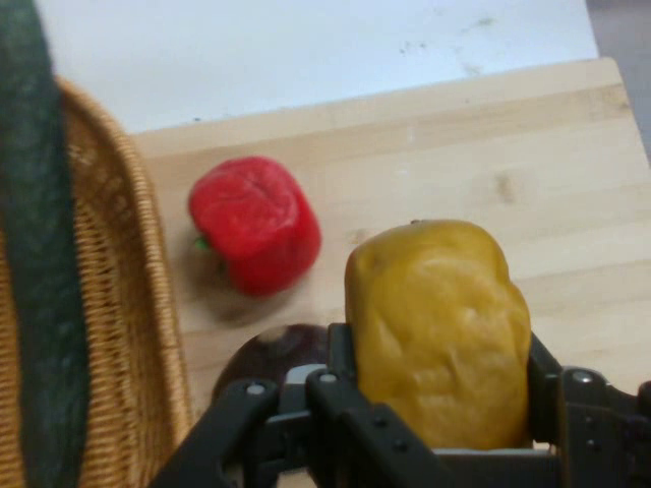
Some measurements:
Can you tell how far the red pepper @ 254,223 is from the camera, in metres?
0.325 metres

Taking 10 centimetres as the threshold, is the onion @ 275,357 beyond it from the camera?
yes

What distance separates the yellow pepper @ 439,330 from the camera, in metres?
0.147 metres

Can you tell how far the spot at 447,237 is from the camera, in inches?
6.6 inches

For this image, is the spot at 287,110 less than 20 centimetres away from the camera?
no

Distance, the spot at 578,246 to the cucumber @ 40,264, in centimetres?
30.7 centimetres

